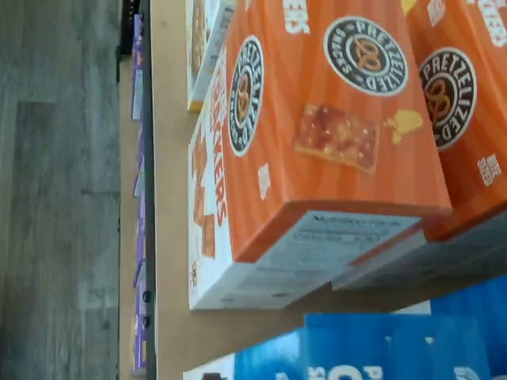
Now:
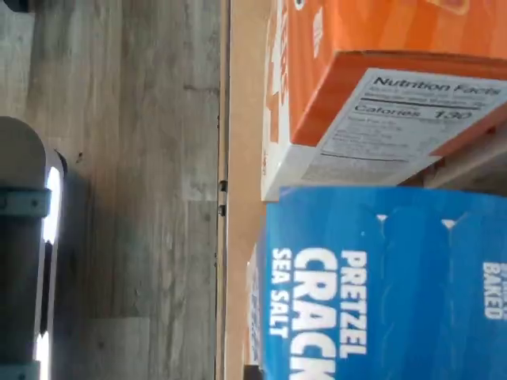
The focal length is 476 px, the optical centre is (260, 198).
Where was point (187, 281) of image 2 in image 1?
out of view
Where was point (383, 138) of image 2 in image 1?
[311, 256]
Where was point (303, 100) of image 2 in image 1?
[249, 229]
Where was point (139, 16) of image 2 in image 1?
[34, 123]
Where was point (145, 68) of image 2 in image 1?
[39, 173]
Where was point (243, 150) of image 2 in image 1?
[171, 261]
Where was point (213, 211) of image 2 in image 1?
[113, 318]
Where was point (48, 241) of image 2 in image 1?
out of view
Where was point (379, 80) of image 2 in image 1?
[315, 218]
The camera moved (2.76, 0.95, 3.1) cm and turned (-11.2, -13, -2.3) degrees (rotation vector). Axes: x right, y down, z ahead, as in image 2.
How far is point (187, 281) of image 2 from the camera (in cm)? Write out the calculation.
In image 1: out of view, so can't triangulate
Depth ≈ 102.3 cm
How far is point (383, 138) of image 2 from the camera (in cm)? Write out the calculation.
In image 1: (311, 256)
Lens distortion: small
Without the rotation = (311, 256) rotated by (11.2, 13, 2.3) degrees = (424, 167)
Parallax in x = 424 − 383 = 41 px
Pixels from centre = 424 − 260 = 164 px
Depth = (focal length × move right − pixels from centre × move ahead) / parallax = (476 × 2.76 − 164 × 3.1) / 41 = (1313.76 − 508.4) / 41 = 805.36 / 41 = 19.6 cm
